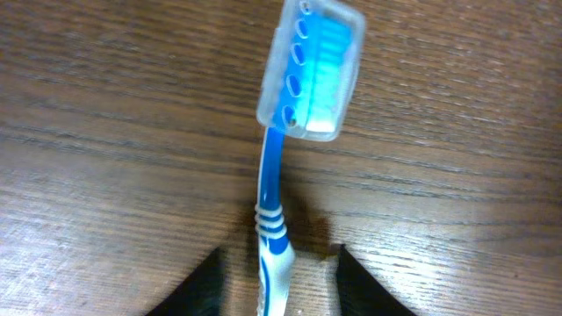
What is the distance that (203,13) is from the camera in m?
0.083

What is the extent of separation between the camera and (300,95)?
0.080m

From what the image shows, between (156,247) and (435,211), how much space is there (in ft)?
0.325

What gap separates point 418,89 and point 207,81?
0.223ft

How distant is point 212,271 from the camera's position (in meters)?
0.074

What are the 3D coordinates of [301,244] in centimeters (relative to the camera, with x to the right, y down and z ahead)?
(0.7, 3.0, 10.0)

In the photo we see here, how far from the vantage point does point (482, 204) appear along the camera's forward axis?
10.4 centimetres

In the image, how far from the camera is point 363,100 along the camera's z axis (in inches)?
3.63

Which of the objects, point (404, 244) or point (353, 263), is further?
point (404, 244)

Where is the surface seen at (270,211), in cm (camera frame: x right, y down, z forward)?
(-0.4, 1.7, 9.2)

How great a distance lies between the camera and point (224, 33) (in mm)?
84

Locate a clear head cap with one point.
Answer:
(313, 71)

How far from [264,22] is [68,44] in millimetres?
57

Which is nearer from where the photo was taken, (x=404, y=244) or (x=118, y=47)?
(x=118, y=47)

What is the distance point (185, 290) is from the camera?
65 mm

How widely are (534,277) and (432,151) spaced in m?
0.072

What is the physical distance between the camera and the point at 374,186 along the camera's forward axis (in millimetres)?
99
